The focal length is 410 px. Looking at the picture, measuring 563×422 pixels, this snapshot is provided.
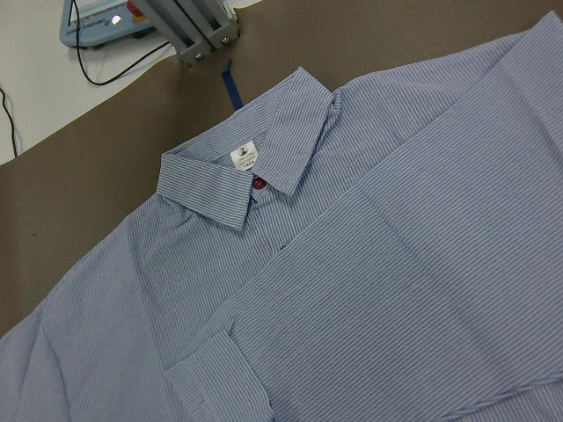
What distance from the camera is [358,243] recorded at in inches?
12.87

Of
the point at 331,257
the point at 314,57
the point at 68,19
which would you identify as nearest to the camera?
the point at 331,257

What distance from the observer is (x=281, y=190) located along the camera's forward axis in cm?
35.3

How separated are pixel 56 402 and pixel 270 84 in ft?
1.221

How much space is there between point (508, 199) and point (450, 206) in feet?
0.130

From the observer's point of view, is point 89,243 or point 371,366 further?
point 89,243

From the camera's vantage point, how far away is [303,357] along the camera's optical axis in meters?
0.318

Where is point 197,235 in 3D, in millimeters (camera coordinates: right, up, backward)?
(-81, -24, -387)

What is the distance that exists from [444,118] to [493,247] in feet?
0.362

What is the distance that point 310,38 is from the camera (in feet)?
1.313

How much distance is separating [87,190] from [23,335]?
166 millimetres

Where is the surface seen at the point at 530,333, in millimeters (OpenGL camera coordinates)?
(163, -82, -266)

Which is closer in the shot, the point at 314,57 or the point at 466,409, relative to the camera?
the point at 466,409

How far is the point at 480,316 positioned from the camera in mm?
281

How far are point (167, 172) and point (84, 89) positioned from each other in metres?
0.366

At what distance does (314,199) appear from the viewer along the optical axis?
0.352 m

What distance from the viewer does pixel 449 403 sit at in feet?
0.901

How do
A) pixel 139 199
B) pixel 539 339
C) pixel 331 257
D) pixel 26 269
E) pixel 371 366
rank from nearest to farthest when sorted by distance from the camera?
1. pixel 539 339
2. pixel 371 366
3. pixel 331 257
4. pixel 139 199
5. pixel 26 269

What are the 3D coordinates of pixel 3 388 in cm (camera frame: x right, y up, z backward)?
(-29.0, -18.6, -42.0)

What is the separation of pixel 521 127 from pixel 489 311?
0.139 meters

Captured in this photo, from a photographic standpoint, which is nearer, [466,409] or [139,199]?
[466,409]

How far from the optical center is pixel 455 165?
31.5 cm

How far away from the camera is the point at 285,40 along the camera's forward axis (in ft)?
1.345
